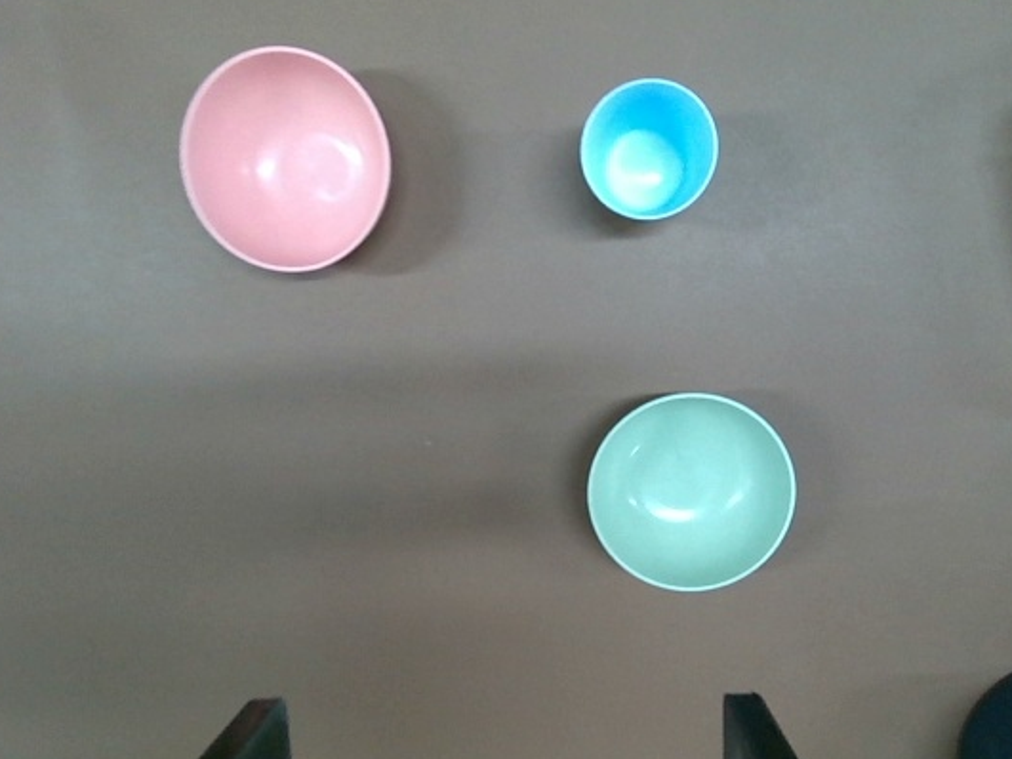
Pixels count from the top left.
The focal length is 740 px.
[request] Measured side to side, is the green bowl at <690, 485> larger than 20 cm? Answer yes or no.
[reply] no
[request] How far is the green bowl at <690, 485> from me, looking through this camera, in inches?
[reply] Roughly 20.8 in.
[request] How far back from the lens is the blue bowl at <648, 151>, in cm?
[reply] Around 48.5 cm.
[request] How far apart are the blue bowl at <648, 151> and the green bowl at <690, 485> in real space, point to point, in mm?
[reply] The distance is about 229 mm.
